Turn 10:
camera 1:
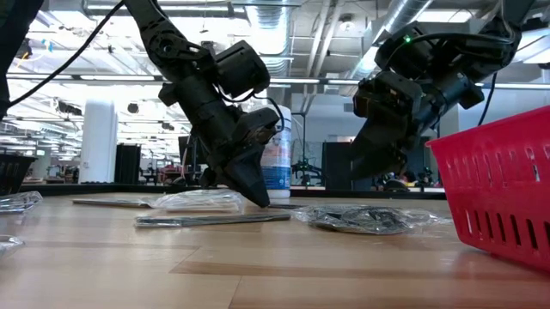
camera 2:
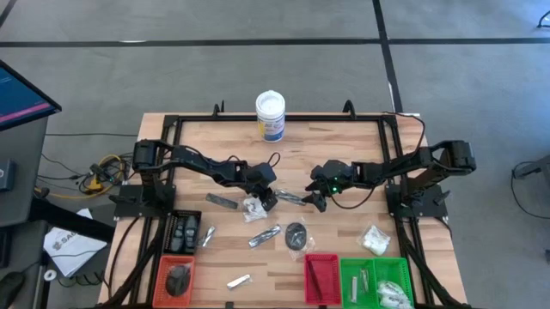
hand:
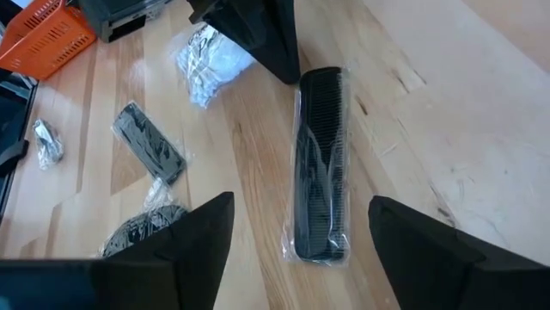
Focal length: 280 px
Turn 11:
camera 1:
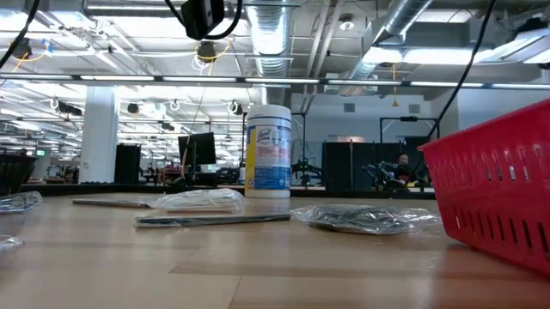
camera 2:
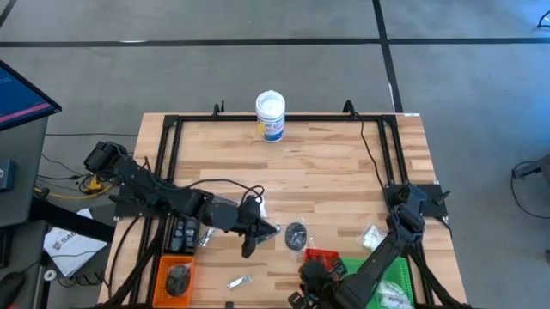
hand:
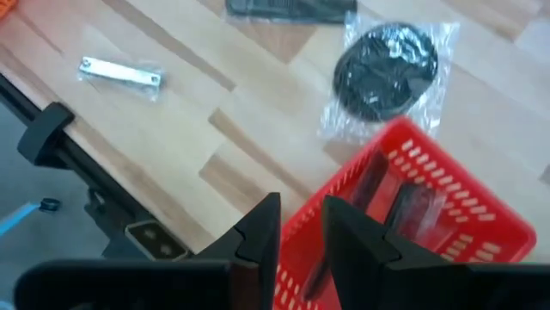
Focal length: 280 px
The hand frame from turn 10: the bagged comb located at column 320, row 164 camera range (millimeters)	171
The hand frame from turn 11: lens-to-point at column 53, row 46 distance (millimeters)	290
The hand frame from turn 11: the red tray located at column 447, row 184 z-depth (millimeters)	193
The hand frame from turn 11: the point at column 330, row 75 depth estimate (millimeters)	255
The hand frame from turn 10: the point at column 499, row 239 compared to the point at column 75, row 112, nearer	point at column 499, row 239
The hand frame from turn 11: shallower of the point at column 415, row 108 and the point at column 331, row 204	point at column 331, row 204
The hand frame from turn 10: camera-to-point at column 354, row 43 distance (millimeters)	194
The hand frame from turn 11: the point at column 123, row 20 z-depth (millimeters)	285
